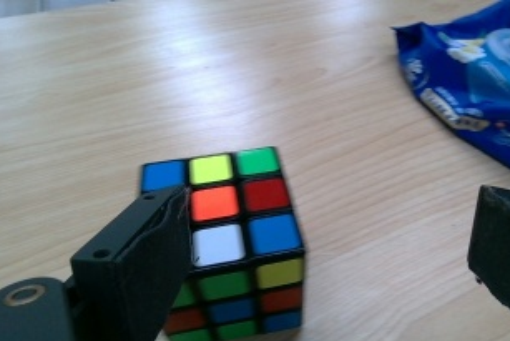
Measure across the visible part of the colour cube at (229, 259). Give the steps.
Real span ~ 7.5 cm
Endpoints: (211, 156), (243, 336)
Apparent span = sqrt((243 - 211)**2 + (336 - 156)**2) = 183 px
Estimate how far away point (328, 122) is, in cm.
25.9
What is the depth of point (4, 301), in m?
0.062
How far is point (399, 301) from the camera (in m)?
0.167
